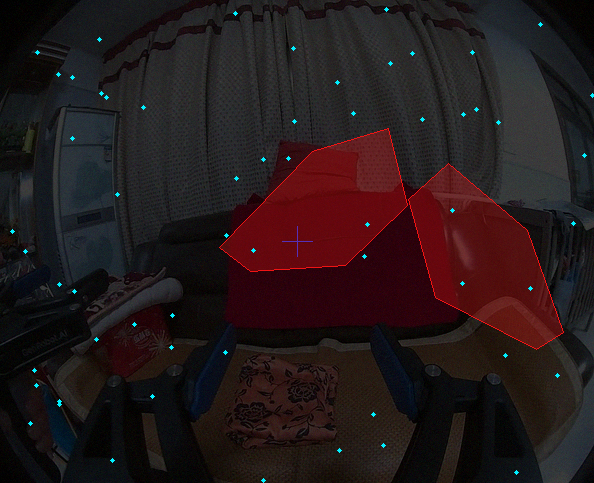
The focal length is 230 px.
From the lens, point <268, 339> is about 75.5 cm away.
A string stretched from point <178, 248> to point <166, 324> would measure 34.9 cm.
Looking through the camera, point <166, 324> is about 80.6 cm away.
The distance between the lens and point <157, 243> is 100.3 cm.
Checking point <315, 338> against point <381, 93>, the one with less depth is point <315, 338>.
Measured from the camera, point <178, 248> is 94.8 cm away.
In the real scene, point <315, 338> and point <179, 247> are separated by 71.7 cm, point to point.
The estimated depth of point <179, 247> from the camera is 94.7 cm.
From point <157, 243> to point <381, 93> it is 137.0 cm.
